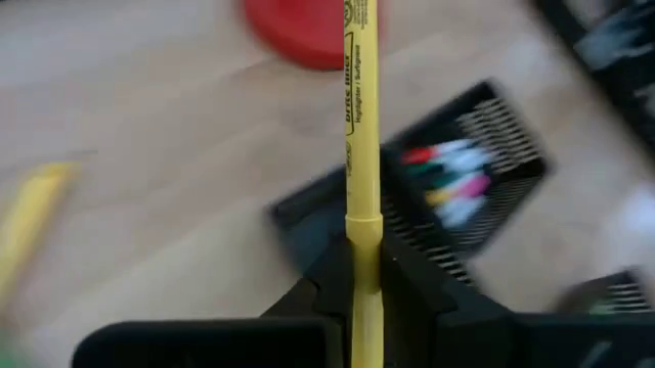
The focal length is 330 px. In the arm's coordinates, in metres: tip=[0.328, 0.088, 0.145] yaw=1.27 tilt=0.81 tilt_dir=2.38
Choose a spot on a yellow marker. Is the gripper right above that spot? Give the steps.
Yellow marker: at (362, 153)
Where the gripper would land: (257, 281)
Gap right in the image ≈ -0.012 m (measured parallel to the ground, though from here the point appears right of the landing spot)
Gap up in the image ≈ 0.021 m
Image right, in the arm's axes = (cos(yaw), sin(yaw)) = (cos(1.27), sin(1.27)) = (0.296, 0.955)
Image up, in the arm's axes = (-sin(yaw), cos(yaw)) = (-0.955, 0.296)
Move = gap right × image right + gap up × image up = -0.012 × (0.296, 0.955) + 0.021 × (-0.955, 0.296) = (-0.024, -0.005) m
Goal = tip + move = (0.328, 0.088) + (-0.024, -0.005) = (0.304, 0.083) m
Length of the move = √((-0.024)² + (-0.005)²) = 0.025 m
Lined up (within 0.02 m)? 0.025 ≥ 0.02, so no
